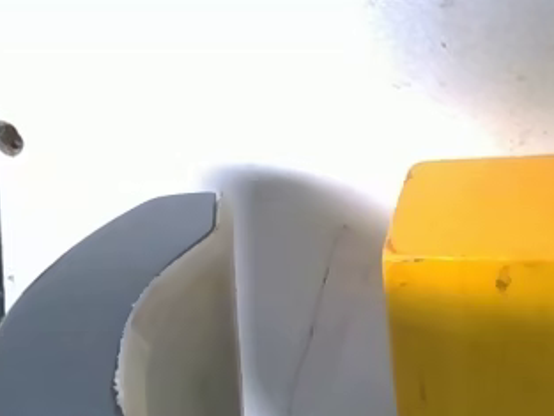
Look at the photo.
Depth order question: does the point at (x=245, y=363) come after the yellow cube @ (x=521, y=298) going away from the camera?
Yes.
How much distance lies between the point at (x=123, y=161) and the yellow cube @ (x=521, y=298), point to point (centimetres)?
10.0 centimetres.
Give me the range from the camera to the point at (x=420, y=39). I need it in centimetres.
13.9 centimetres.
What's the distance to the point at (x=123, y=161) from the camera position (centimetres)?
16.9 centimetres.
